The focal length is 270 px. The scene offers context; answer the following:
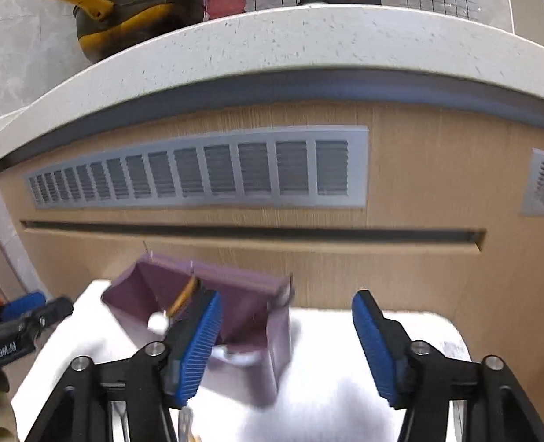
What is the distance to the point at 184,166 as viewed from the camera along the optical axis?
281 mm

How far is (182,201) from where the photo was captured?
0.304 meters

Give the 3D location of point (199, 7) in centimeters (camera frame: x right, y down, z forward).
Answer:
(-17.0, -47.8, 45.3)

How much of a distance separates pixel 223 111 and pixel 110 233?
0.284 metres

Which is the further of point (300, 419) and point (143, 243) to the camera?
point (143, 243)

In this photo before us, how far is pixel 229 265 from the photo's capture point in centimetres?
33.8

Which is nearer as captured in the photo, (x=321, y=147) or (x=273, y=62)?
(x=273, y=62)

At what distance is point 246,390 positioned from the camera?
205 mm

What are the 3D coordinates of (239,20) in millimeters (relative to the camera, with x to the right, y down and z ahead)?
(-29, -163, 176)

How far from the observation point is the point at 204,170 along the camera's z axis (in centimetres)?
27.8

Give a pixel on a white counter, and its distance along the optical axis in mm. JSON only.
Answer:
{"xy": [288, 40], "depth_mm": 178}

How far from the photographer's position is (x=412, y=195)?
0.242m

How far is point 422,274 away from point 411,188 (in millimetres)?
114

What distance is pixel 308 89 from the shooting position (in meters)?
0.217

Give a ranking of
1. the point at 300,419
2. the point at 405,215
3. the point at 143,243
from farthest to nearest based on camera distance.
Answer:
the point at 143,243, the point at 405,215, the point at 300,419

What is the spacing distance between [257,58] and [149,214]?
0.768 feet

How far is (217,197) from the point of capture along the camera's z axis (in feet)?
0.955

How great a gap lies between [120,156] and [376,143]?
29.2 cm
